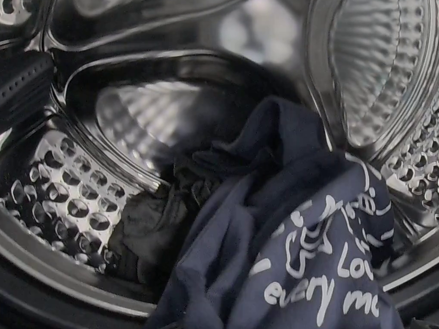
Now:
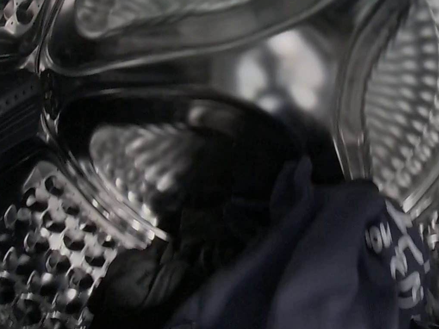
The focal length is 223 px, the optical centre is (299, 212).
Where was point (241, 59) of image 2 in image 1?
[223, 20]
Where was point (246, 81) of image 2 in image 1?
[229, 38]
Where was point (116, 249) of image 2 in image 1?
[126, 196]
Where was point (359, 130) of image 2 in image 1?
[329, 76]
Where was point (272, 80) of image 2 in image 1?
[251, 36]
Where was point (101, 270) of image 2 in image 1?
[115, 214]
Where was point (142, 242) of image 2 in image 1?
[148, 188]
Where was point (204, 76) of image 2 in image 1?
[192, 37]
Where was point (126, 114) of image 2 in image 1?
[126, 77]
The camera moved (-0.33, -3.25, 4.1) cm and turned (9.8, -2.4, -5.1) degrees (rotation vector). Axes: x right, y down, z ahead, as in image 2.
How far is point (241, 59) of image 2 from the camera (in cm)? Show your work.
Match in image 1: (223, 20)
Lens distortion: too large to triangulate
Depth by eye ≈ 14.4 cm
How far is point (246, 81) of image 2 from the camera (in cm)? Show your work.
Match in image 1: (229, 38)
Lens distortion: too large to triangulate
Depth by eye ≈ 15.5 cm
